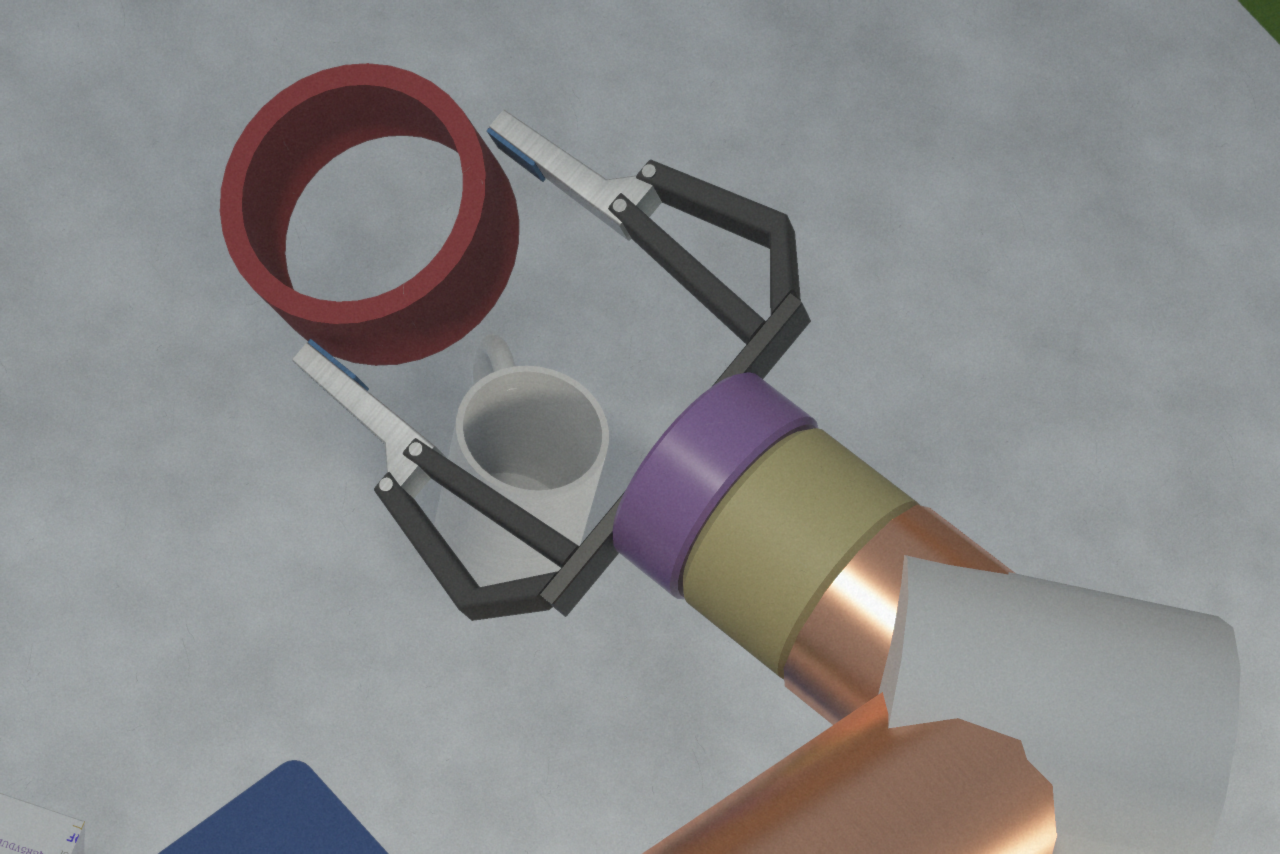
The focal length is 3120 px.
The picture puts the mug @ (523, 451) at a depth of 4.6 ft.
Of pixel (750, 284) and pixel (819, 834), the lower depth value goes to pixel (819, 834).
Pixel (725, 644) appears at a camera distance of 4.6 ft.
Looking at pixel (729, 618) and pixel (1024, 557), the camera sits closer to pixel (729, 618).
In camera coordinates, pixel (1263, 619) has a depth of 4.7 ft.
